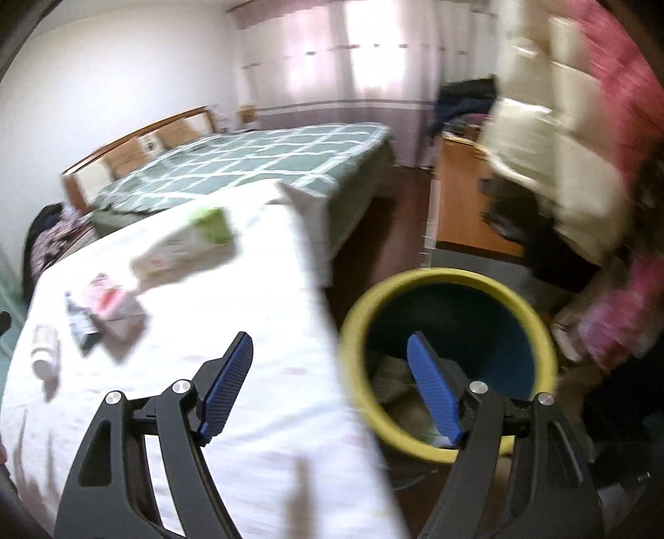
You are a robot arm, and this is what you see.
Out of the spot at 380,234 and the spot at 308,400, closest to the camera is the spot at 308,400.
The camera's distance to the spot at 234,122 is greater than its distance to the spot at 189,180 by 166 cm.
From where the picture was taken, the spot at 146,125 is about 181 cm away.
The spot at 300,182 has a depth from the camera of 93 cm.
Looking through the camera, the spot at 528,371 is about 21 cm away.
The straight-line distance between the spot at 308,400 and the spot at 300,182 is 88 cm.
